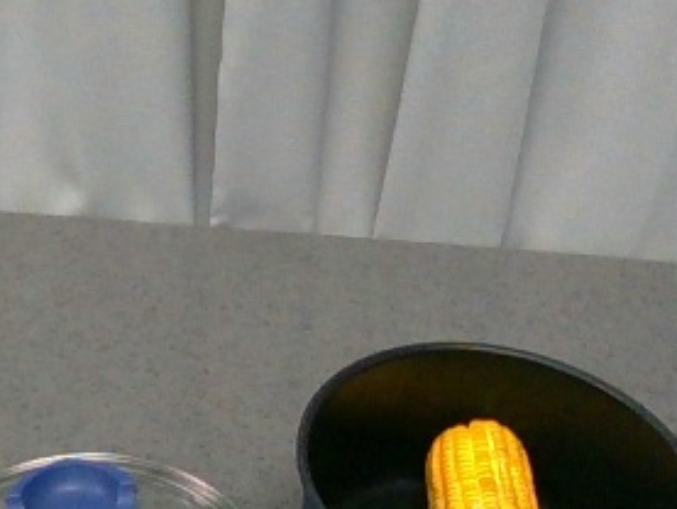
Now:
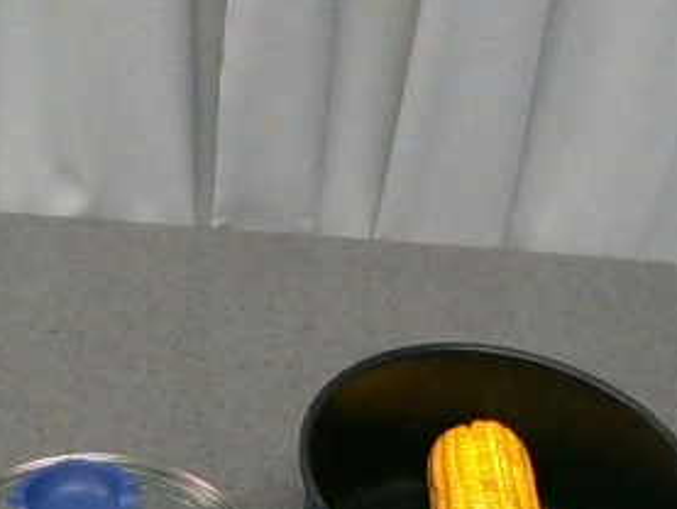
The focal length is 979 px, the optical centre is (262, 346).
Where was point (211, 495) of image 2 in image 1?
[209, 494]
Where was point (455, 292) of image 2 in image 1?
[454, 291]
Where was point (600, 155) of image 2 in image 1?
[599, 154]
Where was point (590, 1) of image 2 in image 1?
out of view
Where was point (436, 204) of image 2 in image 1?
[435, 203]
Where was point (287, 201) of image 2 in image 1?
[285, 200]
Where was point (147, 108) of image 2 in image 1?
[146, 107]
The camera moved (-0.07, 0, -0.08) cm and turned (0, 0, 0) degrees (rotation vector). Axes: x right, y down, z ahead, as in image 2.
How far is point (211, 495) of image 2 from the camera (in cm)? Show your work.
Same point in image 1: (209, 494)
Lens distortion: small
With the camera's turn undone = (209, 494) rotated by (0, 0, 0) degrees = (209, 494)
Parallax in x = 209 - 211 = -2 px, too small to triangulate
Depth ≈ 49.0 cm
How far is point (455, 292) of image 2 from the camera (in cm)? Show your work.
Same point in image 1: (454, 291)
Lens distortion: small
With the camera's turn undone = (454, 291) rotated by (0, 0, 0) degrees = (454, 291)
Parallax in x = 454 - 455 = -1 px, too small to triangulate
Depth ≈ 69.0 cm
